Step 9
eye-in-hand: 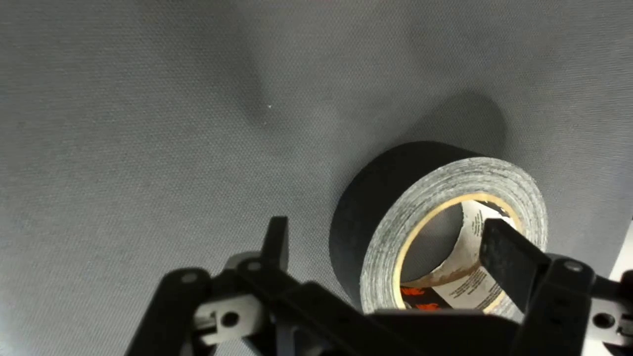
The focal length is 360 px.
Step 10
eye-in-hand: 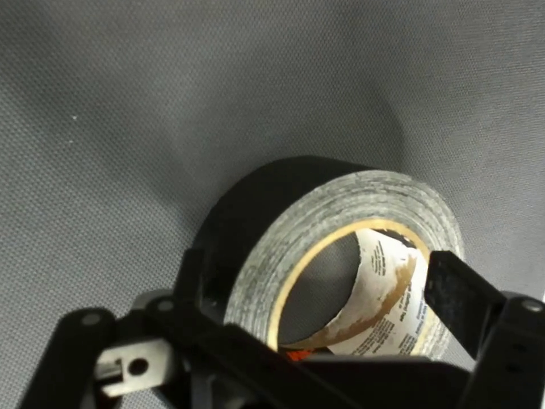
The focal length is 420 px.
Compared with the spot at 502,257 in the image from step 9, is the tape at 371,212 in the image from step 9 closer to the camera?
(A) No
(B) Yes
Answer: (A)
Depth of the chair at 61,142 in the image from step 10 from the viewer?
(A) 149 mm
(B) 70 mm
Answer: (A)
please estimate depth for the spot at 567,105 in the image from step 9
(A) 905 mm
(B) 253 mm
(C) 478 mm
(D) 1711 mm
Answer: (B)
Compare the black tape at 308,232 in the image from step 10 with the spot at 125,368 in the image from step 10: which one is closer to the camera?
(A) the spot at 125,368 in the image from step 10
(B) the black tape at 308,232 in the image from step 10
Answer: (A)
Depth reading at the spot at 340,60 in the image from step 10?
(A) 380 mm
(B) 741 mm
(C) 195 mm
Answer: (C)
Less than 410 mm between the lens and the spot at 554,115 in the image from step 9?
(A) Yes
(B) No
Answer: (A)
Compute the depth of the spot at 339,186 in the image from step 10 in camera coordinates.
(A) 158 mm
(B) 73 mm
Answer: (A)
